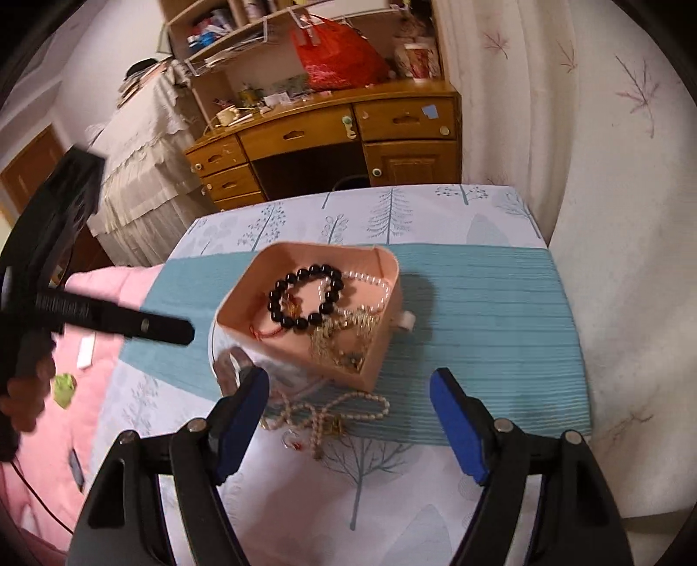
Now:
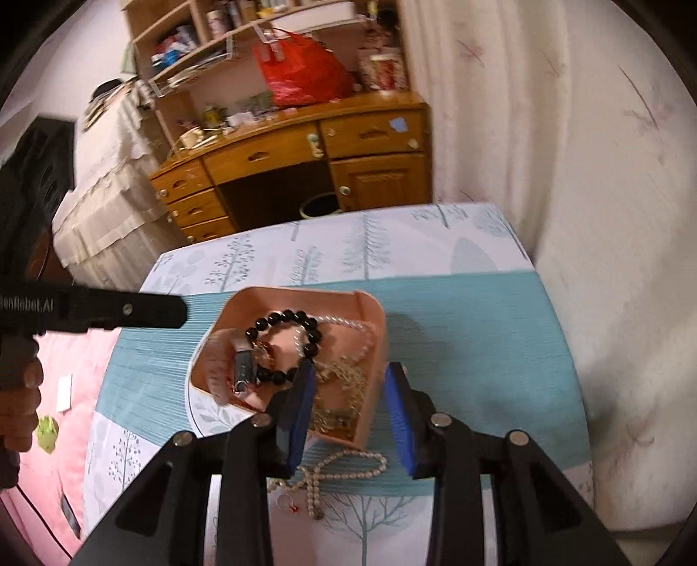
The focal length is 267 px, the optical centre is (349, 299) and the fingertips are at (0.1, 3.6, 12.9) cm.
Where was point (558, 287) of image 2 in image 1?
[567, 265]
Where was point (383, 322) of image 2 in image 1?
[398, 276]
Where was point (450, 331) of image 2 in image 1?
[462, 294]
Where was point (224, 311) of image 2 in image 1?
[254, 263]
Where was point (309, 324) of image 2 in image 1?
[333, 275]
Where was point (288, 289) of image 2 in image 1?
[315, 245]
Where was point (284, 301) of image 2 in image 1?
[311, 256]
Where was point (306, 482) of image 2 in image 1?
[312, 420]
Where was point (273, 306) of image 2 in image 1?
[300, 260]
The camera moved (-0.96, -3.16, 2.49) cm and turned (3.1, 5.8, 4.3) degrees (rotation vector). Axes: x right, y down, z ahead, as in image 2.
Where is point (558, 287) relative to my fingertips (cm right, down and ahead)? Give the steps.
Same point in image 1: (567, 265)
Lens distortion: too large to triangulate
Depth ≈ 22.9 cm
Right of the camera ≈ 23.2 cm
Down from the camera ≈ -1.4 cm
From the fingertips = (right, down, depth) − fingertips = (23.2, -1.4, 22.9) − (0.1, 3.6, 12.9) = (23.1, -5.0, 10.0) cm
Would the fingertips close on that exact spot? no
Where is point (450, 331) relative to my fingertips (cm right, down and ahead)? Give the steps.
Same point in image 1: (462, 294)
Lens distortion: too large to triangulate
Depth ≈ 25.3 cm
Right of the camera ≈ 10.1 cm
Down from the camera ≈ 3.2 cm
From the fingertips = (right, down, depth) − fingertips = (10.1, 3.2, 25.3) − (0.1, 3.6, 12.9) = (10.0, -0.4, 12.4) cm
Would the fingertips close on that exact spot? no
